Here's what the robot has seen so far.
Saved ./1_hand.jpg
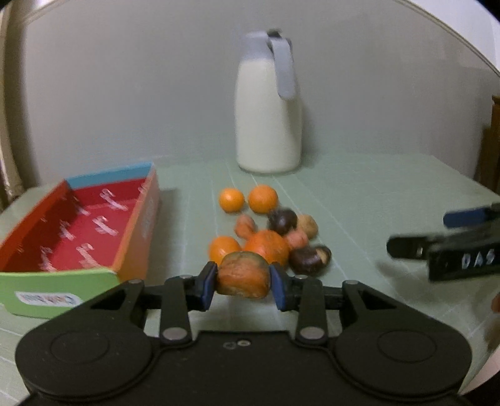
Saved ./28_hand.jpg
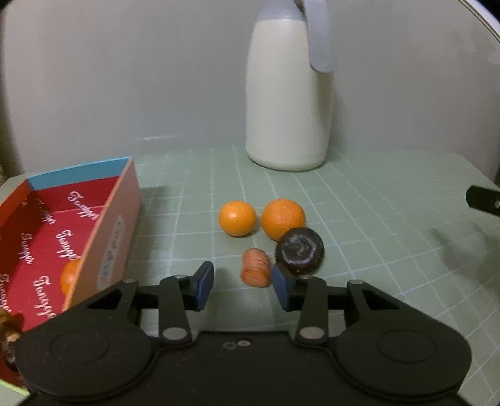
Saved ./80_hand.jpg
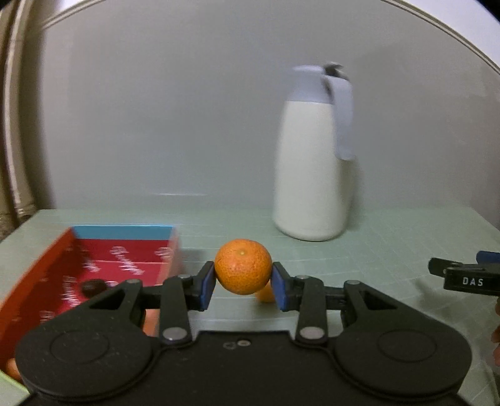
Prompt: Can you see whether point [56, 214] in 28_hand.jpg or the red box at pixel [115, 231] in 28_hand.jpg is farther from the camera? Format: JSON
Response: {"estimate": "point [56, 214] in 28_hand.jpg"}

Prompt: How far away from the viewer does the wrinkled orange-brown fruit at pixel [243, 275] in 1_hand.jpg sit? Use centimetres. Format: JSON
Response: {"estimate_cm": 13.2}

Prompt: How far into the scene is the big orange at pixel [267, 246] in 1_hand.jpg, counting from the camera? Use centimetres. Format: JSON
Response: {"estimate_cm": 19.4}

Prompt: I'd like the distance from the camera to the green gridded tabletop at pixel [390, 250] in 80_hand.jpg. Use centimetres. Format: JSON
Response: {"estimate_cm": 32.4}

